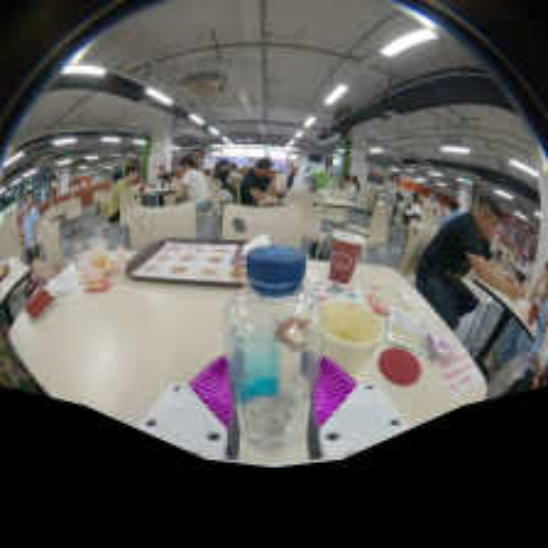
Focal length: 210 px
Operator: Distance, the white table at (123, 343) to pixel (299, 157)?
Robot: Around 8226 millimeters, point to point.
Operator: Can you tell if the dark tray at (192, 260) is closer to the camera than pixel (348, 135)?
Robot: Yes
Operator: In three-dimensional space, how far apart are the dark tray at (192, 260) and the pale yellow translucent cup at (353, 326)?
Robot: It's about 478 millimeters.
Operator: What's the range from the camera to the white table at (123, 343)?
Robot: Roughly 285 millimeters from the viewpoint.
